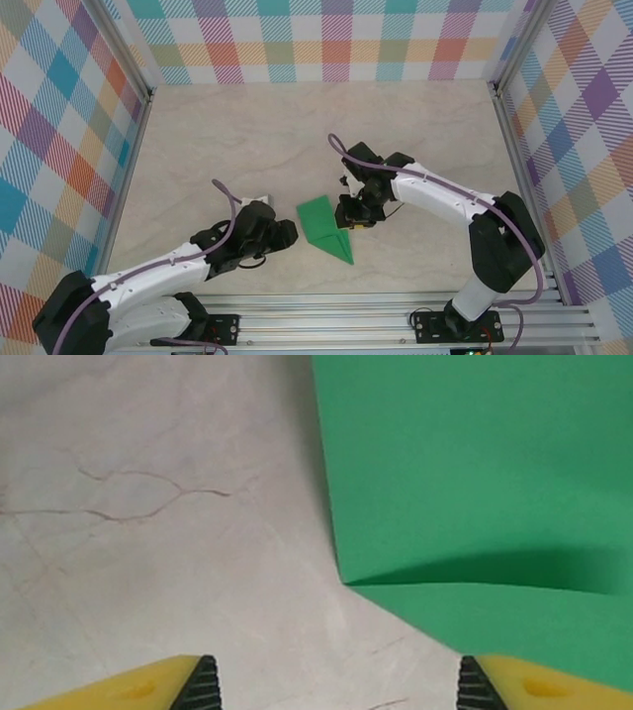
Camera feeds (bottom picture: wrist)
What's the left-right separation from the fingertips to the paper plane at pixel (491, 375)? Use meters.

0.040 to the right

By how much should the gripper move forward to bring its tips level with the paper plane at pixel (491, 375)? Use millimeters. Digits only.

88

